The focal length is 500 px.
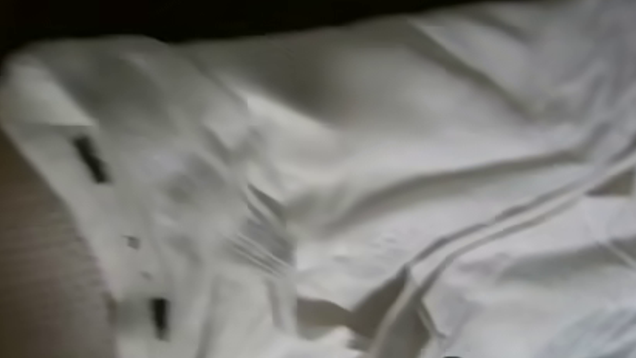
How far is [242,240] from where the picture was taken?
0.126 meters

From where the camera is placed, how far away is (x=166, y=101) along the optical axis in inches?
4.26

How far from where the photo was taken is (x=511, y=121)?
0.491ft

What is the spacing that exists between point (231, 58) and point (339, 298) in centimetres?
9.6

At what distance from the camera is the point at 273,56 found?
0.123m

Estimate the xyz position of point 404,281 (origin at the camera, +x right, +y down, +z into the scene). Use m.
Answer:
(0.030, 0.037, 0.184)

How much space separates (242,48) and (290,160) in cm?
3.2

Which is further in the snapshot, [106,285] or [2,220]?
[106,285]

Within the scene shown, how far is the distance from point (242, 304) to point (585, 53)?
129mm

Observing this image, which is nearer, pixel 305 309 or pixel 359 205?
pixel 359 205

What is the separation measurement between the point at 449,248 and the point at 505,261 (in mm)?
30

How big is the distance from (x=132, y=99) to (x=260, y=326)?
0.097m

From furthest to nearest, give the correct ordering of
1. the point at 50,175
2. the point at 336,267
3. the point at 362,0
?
the point at 336,267, the point at 362,0, the point at 50,175

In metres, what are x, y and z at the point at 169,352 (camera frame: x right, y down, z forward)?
(-0.048, 0.056, 0.156)

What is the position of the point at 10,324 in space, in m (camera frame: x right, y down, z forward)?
(-0.094, 0.044, 0.140)

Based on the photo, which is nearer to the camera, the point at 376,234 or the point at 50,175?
the point at 50,175

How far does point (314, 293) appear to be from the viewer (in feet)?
0.566

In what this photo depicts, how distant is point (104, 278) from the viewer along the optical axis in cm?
14.7

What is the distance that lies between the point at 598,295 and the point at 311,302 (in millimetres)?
144

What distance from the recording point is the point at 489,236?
189mm

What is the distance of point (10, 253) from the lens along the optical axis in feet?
0.432

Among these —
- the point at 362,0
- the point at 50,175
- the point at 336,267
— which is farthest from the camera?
the point at 336,267

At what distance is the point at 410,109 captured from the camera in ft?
0.458
